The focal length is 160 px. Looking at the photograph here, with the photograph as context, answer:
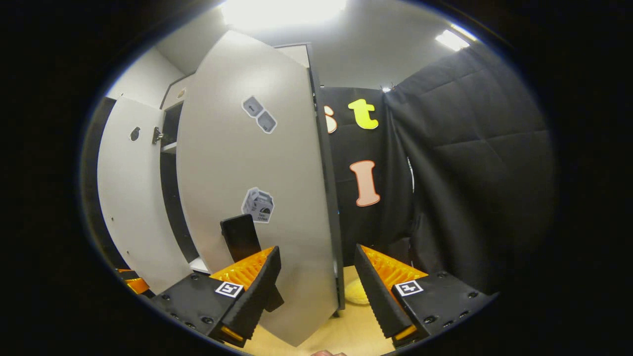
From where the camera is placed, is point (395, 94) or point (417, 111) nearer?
point (417, 111)

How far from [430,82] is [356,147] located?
0.711m

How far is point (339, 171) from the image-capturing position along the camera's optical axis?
0.912m

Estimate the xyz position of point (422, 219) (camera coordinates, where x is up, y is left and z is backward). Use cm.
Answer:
(-27.9, -67.9, -82.8)

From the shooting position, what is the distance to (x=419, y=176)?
838 mm

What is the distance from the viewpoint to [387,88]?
102.6 cm

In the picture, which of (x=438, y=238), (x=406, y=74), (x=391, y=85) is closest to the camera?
(x=438, y=238)

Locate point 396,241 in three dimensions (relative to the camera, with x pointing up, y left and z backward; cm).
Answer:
(-46.0, -53.9, -90.3)

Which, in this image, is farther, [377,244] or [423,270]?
[377,244]

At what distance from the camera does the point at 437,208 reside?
2.252 feet

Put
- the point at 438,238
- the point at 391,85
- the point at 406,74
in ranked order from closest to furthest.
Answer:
1. the point at 438,238
2. the point at 406,74
3. the point at 391,85

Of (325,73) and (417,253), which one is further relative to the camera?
(325,73)

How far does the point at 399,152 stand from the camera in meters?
0.958

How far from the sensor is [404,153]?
3.091ft

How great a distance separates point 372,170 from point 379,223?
38.4cm

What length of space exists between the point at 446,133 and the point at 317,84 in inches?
28.07

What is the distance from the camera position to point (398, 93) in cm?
88.0

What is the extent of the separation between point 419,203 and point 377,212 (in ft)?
0.974

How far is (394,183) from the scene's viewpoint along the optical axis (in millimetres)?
966

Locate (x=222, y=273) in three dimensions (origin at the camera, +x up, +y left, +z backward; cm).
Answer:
(-7.2, 6.5, -7.7)

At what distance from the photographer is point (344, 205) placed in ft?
2.941

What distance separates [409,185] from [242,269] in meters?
1.059

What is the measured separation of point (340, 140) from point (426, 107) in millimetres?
600
